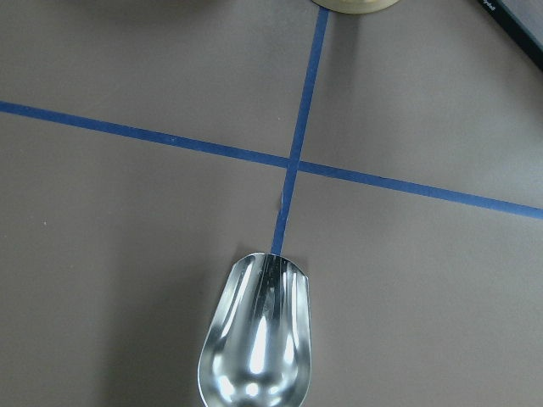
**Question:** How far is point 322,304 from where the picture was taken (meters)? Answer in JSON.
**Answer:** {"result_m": 0.378}

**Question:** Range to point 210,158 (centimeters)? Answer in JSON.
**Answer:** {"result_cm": 37.8}

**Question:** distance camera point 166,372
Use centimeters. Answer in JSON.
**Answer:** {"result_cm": 36.9}

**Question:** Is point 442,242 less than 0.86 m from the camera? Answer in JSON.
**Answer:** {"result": true}

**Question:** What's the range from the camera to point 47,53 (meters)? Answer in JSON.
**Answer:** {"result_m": 0.375}

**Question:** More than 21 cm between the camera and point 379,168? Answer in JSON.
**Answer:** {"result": true}

